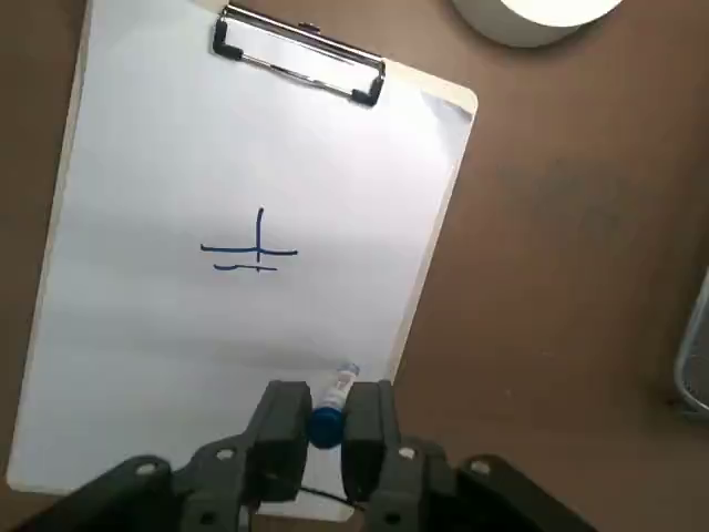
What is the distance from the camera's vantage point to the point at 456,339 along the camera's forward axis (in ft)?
0.977

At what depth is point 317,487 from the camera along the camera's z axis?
30.1 cm

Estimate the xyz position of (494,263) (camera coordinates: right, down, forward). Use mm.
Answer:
(93, -5, 292)

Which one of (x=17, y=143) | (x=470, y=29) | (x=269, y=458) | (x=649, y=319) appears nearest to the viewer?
(x=269, y=458)

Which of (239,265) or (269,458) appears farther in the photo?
(239,265)

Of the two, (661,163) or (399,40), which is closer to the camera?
(399,40)

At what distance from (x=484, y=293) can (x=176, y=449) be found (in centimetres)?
22.9

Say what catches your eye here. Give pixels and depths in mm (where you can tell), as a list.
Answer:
- clipboard (456, 100): 264 mm
- blue pen (338, 392)

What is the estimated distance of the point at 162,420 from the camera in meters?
0.271

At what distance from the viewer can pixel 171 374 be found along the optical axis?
265 mm

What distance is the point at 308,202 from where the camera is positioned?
25.8 cm

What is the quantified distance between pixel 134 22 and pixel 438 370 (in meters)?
0.276

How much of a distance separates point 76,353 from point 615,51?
38.7 cm

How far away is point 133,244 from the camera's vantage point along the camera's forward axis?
24.6 centimetres

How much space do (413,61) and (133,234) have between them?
0.635 ft

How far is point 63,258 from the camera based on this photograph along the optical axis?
0.790 feet

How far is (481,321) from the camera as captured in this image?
0.299 m

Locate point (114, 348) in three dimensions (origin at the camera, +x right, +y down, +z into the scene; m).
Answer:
(-0.146, 0.047, 0.256)
